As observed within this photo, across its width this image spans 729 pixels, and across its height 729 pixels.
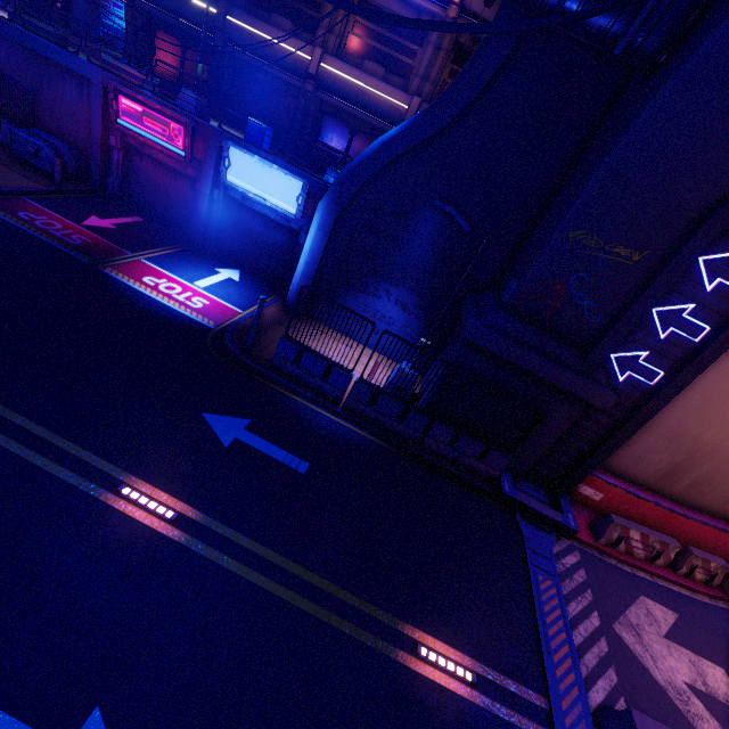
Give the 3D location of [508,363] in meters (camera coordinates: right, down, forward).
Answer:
(4.07, -0.02, 10.30)

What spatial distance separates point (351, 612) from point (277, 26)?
77.8 feet

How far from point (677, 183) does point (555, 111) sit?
4268 mm

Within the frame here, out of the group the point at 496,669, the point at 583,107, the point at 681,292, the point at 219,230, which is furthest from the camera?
the point at 219,230

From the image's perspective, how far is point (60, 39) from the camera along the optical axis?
1529 centimetres

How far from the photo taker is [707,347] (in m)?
9.05

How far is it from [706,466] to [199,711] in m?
14.7

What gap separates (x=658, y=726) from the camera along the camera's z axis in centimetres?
643

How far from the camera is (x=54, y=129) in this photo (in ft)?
53.5

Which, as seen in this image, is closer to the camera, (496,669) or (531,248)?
(496,669)

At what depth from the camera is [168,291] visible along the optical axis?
501 inches

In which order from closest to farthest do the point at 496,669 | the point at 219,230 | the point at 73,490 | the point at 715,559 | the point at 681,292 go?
the point at 73,490 → the point at 496,669 → the point at 681,292 → the point at 715,559 → the point at 219,230

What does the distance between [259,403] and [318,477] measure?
2.74 meters

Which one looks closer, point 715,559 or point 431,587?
point 431,587

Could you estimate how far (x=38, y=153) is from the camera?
49.7 feet

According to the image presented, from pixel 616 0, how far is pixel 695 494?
13.9 metres

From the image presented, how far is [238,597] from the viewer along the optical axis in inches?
243

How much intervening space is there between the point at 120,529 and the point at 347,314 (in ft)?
33.6

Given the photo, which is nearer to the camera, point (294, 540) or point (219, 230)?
point (294, 540)

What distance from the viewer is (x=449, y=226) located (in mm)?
12289

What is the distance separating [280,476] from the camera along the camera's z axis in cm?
846

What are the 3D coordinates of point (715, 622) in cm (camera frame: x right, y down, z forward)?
(1012, 743, 1050)

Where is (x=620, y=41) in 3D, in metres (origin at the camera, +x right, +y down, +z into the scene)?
(5.28, -6.67, 7.53)
